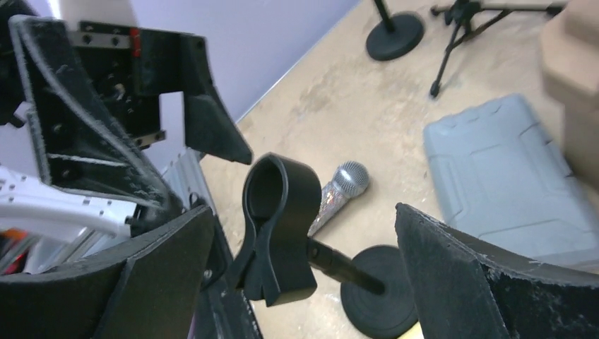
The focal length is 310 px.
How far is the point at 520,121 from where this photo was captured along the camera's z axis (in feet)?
1.08

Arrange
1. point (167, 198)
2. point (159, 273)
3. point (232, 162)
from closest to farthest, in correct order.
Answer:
point (159, 273), point (167, 198), point (232, 162)

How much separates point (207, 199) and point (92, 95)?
492 mm

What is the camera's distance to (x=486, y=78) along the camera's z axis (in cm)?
43.0

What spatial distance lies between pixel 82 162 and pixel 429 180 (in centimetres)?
37.3

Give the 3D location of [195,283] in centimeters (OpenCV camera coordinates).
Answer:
(-4.3, 4.3, 12.0)

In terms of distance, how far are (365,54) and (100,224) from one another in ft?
1.79

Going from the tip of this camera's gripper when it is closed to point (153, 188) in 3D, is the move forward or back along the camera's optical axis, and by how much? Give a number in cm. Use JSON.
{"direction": "forward", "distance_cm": 3.4}

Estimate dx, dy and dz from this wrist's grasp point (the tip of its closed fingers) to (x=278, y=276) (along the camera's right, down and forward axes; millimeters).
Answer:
(-14, 37, 41)

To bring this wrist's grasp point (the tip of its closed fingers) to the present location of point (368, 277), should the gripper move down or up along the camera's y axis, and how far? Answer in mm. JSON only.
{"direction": "down", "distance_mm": 81}

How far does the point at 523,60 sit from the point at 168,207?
475 millimetres

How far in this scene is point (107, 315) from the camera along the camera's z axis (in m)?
0.07

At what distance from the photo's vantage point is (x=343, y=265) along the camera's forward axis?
0.903 feet

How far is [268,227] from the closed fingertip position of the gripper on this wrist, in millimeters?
56

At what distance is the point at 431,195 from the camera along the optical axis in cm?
39.4

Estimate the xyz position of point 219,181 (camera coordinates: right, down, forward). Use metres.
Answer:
(-0.186, 0.018, 0.665)

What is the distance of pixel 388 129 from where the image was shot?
0.48 m

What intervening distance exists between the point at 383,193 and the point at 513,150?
0.17m

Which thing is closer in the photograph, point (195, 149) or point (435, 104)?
point (195, 149)

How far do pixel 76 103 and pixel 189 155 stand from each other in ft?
2.07

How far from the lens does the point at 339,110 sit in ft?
1.85

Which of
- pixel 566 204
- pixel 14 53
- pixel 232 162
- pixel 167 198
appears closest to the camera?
pixel 167 198

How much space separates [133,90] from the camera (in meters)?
0.24

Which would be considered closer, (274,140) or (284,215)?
(284,215)

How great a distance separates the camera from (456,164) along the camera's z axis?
1.130 feet

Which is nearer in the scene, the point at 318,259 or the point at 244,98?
the point at 318,259

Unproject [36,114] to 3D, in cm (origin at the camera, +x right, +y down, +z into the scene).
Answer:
(-15.2, -3.4, 17.2)
